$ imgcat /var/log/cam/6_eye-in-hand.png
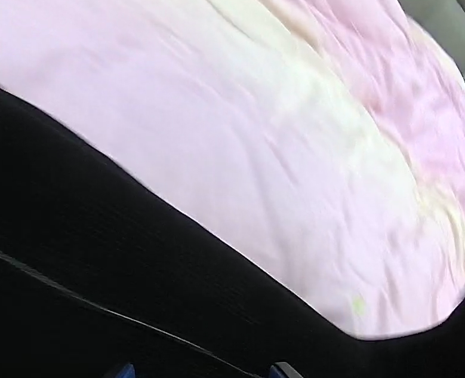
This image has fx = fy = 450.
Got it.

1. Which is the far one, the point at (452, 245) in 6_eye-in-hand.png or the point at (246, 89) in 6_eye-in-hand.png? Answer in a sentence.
The point at (452, 245) in 6_eye-in-hand.png is further.
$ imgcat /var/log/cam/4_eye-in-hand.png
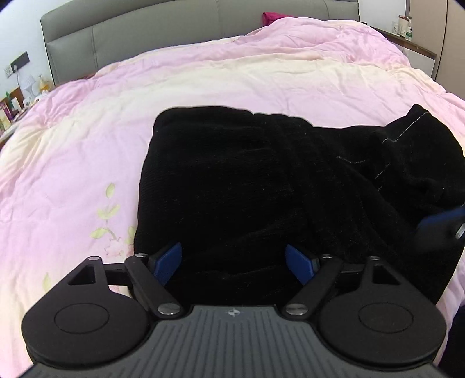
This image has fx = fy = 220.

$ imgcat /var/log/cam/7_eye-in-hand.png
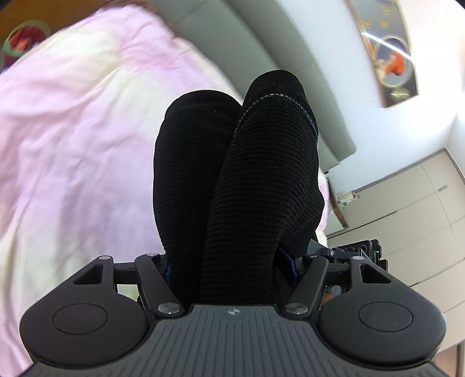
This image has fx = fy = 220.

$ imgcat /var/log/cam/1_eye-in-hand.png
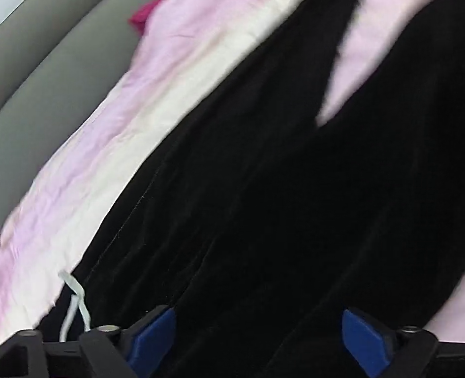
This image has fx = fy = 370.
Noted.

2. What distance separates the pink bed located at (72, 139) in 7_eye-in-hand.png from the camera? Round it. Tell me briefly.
Estimated at 10 inches.
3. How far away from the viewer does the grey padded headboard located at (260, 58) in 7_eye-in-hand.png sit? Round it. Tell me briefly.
38 inches, roughly.
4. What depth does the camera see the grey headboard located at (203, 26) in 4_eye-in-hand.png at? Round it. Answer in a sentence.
That's 31 inches.
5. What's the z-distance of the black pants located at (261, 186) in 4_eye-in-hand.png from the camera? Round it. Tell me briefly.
Estimated at 6 inches.
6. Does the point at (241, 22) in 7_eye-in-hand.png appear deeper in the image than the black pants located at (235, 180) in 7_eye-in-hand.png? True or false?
True
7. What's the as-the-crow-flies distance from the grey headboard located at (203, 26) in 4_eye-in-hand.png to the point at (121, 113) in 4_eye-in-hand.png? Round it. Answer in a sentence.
That's roughly 29 inches.
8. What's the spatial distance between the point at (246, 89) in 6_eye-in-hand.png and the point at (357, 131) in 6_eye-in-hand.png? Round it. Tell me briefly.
approx 9 inches
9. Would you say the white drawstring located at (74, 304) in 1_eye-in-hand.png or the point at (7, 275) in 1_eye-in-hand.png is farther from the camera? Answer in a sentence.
I'd go with the point at (7, 275) in 1_eye-in-hand.png.
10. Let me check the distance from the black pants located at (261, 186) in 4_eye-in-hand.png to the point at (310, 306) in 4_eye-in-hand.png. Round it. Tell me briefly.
Approximately 4 inches.
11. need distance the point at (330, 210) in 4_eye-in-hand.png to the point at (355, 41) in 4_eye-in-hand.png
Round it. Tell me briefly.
36 inches
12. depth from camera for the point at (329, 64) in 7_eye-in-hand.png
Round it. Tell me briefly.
Approximately 44 inches.
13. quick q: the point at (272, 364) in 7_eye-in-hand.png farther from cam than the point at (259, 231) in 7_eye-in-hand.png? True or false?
False
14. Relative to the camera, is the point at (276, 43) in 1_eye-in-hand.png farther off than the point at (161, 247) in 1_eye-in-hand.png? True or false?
True
